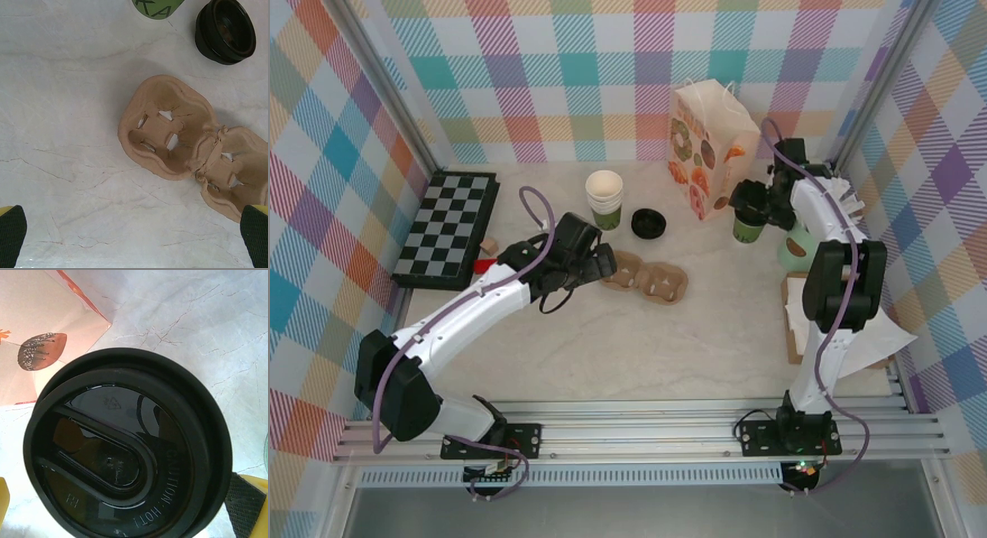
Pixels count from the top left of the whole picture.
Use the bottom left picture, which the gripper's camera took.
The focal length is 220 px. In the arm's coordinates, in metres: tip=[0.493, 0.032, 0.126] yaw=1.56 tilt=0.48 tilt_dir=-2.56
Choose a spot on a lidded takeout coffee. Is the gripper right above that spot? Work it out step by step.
Lidded takeout coffee: at (127, 443)
Where the gripper would land: (116, 487)
Offset right in the image ≈ 0.006 m
Offset up in the image ≈ 0.021 m
Image right, in the arm's axes = (cos(yaw), sin(yaw)) = (cos(1.56), sin(1.56)) = (0.011, 1.000)
Image up, in the arm's axes = (-sin(yaw), cos(yaw)) = (-1.000, 0.011)
Move = offset right × image right + offset up × image up = 0.006 × (0.011, 1.000) + 0.021 × (-1.000, 0.011) = (-0.021, 0.006) m
Goal = tip + move = (0.493, 0.032) + (-0.021, 0.006) = (0.472, 0.038) m
Length of the move = √((-0.021)² + 0.006²) = 0.022 m
Lined up (within 0.02 m)? 0.022 ≥ 0.02, so no
